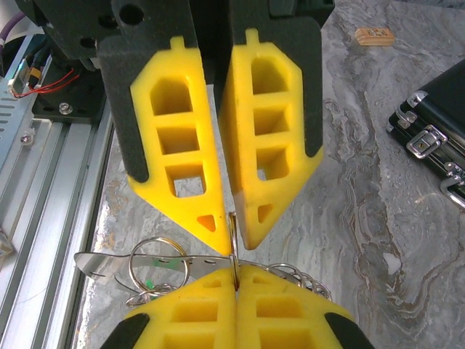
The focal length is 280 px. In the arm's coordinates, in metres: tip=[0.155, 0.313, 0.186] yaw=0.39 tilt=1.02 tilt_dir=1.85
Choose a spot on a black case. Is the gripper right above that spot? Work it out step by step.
Black case: pixel (426, 123)
Where the gripper would land: (200, 325)
Offset right in the image ≈ 0.244 m
Offset up in the image ≈ 0.199 m
Image right, in the arm's axes = (cos(yaw), sin(yaw)) = (cos(0.39), sin(0.39)) = (0.925, 0.380)
Image up, in the arm's axes = (-sin(yaw), cos(yaw)) = (-0.380, 0.925)
Move = offset right · image right + offset up · image up = 0.244 · (0.925, 0.380) + 0.199 · (-0.380, 0.925) = (0.150, 0.277) m
New position = tip + move = (0.155, 0.313) + (0.150, 0.277) = (0.305, 0.590) m
Length of the move = √(0.150² + 0.277²) = 0.315 m
Lined up (within 0.02 m)? 0.315 ≥ 0.02, so no
